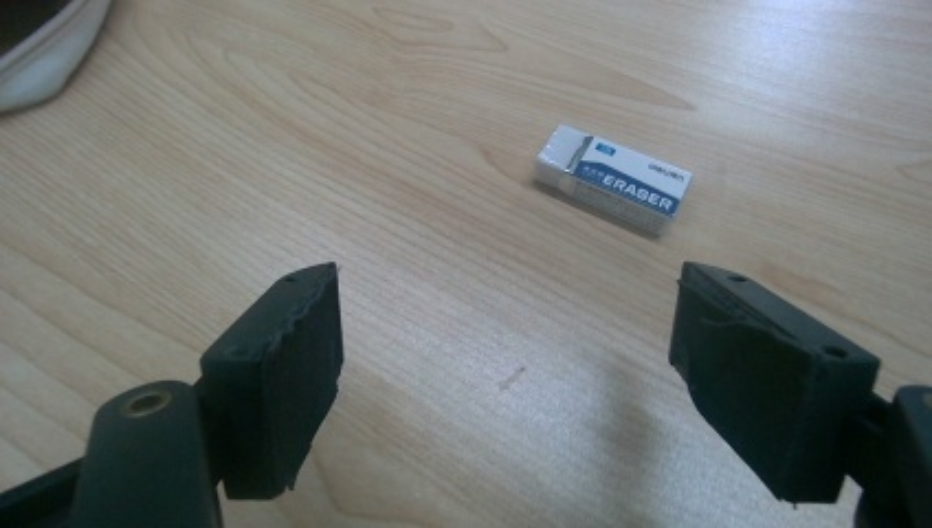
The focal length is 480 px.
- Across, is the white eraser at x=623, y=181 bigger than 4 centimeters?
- no
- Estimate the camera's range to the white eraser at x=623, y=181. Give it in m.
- 0.14 meters
